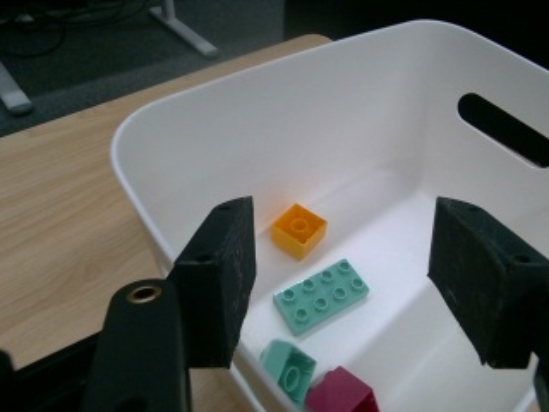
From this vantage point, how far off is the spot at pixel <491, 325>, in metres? 0.072 metres
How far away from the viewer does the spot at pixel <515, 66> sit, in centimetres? 23.9 centimetres
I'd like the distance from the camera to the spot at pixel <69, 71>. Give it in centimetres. 149.4 centimetres
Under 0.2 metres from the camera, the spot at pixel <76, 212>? no
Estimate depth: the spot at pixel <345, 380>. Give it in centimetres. 21.5 centimetres
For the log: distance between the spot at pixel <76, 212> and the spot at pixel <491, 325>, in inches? 12.4 inches
